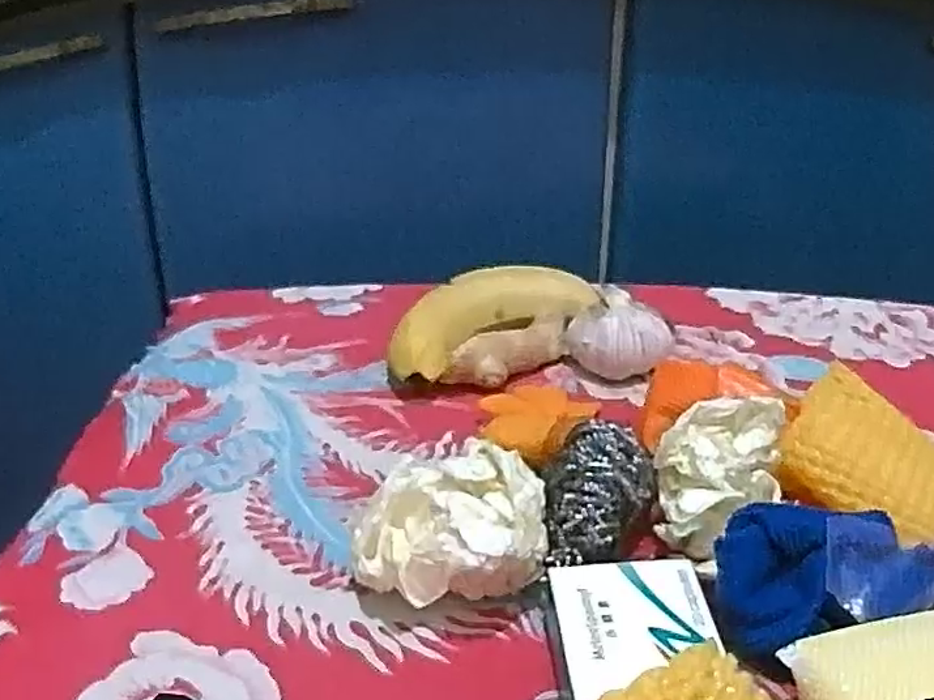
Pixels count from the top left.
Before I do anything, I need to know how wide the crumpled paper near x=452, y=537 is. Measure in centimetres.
My estimate is 6.5 cm.

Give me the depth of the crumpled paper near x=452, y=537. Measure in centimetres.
Maybe 25.5 cm.

